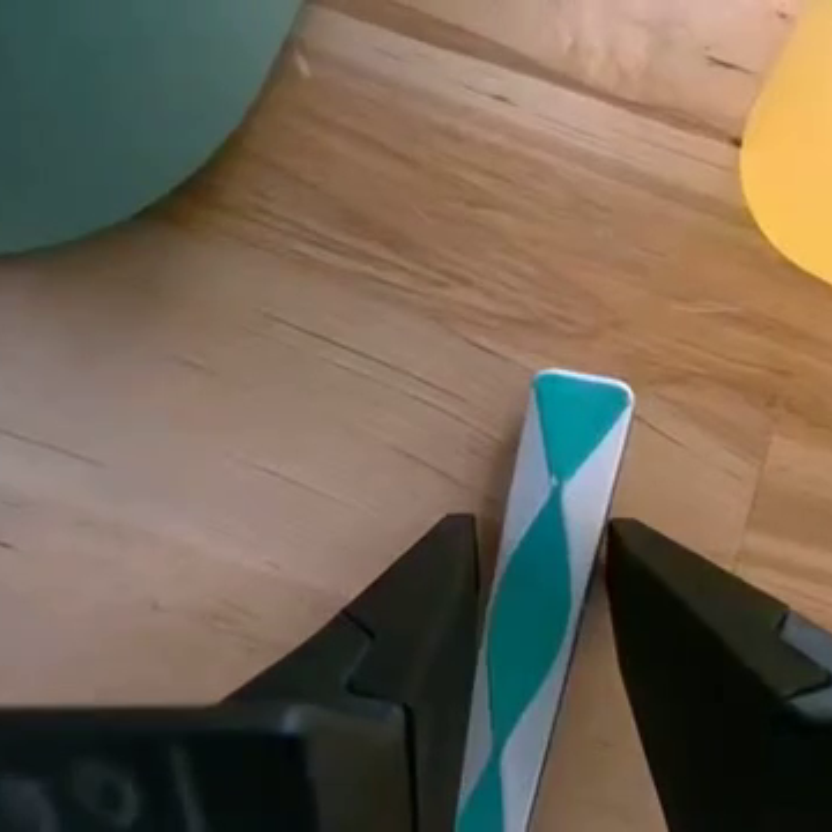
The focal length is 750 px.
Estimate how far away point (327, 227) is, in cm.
11.4
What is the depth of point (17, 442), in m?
0.11
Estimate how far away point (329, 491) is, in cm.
10.8
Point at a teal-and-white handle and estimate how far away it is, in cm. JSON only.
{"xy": [551, 495], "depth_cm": 10.4}
